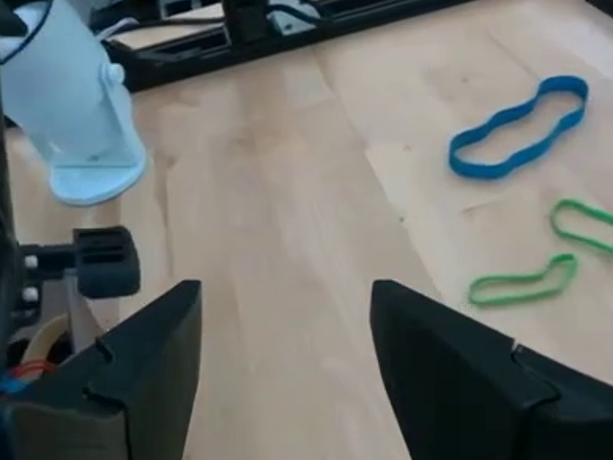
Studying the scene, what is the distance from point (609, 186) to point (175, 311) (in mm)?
417

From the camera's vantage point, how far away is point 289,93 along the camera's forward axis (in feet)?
1.822

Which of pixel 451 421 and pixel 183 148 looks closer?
pixel 451 421

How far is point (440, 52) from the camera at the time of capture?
56.9 centimetres

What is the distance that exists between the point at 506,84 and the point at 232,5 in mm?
304

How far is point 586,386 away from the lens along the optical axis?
6.8 cm

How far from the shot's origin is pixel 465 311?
1.181 feet

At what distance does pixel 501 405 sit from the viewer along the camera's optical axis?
0.067 metres

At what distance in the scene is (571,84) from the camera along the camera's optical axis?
49.4 cm

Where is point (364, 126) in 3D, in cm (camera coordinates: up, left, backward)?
(10.0, -5.4, -50.2)

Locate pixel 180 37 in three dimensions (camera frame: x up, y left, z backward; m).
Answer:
(0.249, 0.162, -0.636)

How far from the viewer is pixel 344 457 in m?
0.305

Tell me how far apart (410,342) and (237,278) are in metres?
0.316

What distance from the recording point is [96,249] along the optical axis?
0.261 metres

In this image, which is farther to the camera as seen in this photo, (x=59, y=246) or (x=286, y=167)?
(x=286, y=167)

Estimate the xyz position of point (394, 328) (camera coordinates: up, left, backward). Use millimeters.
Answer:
(-18, -16, -97)

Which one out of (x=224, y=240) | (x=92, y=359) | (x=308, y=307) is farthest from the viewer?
(x=224, y=240)

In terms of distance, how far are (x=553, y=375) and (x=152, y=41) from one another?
2.297ft

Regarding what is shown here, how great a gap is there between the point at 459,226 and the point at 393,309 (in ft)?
1.073

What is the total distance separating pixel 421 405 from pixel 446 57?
1.748ft

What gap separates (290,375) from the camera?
0.341m

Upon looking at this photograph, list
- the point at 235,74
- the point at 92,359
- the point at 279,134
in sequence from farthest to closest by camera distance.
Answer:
the point at 235,74, the point at 279,134, the point at 92,359
